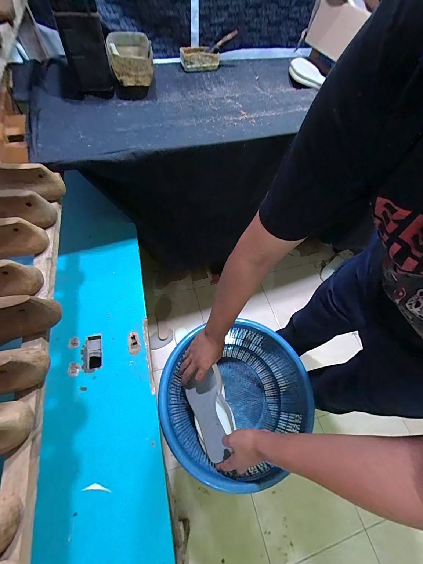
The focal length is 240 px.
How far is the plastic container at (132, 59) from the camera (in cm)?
72.8
